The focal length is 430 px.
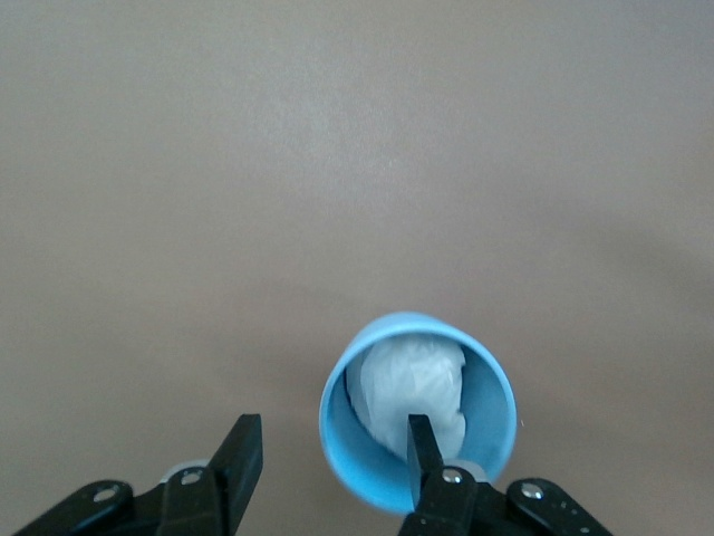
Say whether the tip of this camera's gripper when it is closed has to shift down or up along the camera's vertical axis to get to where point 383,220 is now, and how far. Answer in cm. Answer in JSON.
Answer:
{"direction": "up", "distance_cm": 9.5}

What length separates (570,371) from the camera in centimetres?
27.0

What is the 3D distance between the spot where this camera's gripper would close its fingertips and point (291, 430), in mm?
126

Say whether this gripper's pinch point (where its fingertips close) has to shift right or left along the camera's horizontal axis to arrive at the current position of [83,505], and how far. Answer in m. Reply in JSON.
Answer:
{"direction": "left", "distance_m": 0.055}

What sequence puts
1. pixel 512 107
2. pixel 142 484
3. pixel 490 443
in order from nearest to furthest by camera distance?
1. pixel 490 443
2. pixel 512 107
3. pixel 142 484

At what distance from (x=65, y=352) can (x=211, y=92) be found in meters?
0.193

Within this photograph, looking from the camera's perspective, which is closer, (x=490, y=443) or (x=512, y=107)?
(x=490, y=443)

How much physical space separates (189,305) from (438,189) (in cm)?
17.4

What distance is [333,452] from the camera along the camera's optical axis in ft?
0.558

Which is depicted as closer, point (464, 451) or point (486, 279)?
point (464, 451)

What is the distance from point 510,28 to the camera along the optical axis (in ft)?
0.853

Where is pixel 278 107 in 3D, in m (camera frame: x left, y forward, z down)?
(0.051, 0.267, -0.102)

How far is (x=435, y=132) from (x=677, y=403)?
0.746ft

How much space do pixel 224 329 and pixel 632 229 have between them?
0.262 meters

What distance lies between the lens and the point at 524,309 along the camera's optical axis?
268mm

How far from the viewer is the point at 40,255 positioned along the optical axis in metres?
0.277

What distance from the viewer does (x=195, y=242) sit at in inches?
10.78

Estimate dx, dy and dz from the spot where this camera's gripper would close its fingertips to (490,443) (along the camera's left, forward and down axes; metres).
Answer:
(-0.063, 0.011, 0.007)

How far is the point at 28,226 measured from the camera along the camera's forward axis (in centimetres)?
27.7

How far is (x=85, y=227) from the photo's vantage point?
27.6 cm

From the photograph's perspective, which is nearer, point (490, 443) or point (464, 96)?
point (490, 443)

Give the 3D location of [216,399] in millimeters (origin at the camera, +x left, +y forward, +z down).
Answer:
(93, 279, 82)

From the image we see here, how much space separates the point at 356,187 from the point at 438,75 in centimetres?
8.4

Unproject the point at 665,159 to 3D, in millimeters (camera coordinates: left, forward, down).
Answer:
(-185, 260, -69)

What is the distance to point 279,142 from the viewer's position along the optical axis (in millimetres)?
269

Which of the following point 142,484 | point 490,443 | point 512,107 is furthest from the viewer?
point 142,484

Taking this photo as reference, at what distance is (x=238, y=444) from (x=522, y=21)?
27.7cm
